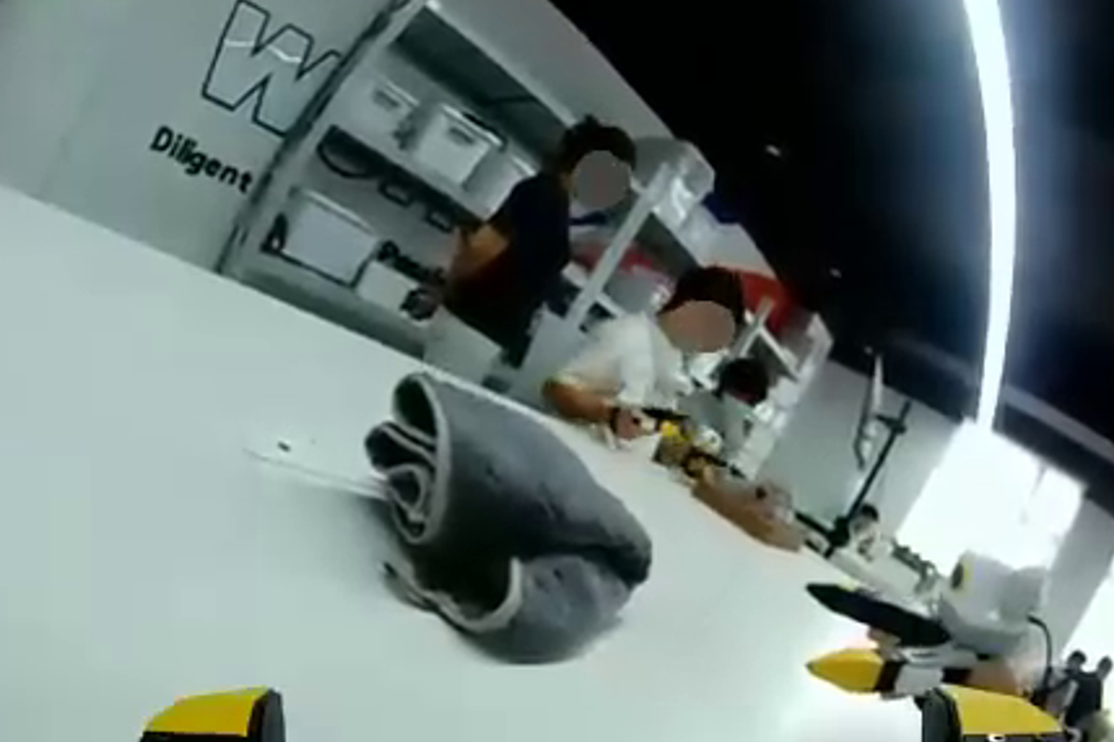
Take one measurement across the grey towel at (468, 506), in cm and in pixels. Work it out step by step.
True size ≈ 18.3 cm
Edges: (367, 440), (621, 606)
Size in pixels = √((621 - 367)² + (606 - 440)²) = 303 px
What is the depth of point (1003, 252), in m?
2.282
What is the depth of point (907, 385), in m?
5.483
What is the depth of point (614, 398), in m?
1.544
